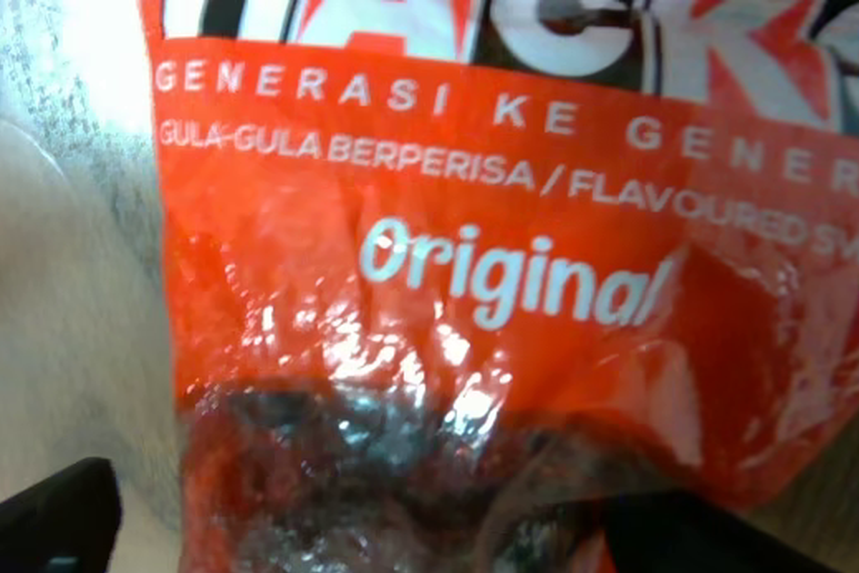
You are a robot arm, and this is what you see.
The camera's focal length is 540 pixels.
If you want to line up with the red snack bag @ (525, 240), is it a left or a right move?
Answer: right
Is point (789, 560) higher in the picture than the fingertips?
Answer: no
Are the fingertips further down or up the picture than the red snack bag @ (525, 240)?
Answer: down
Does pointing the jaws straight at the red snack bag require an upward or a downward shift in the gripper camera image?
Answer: up
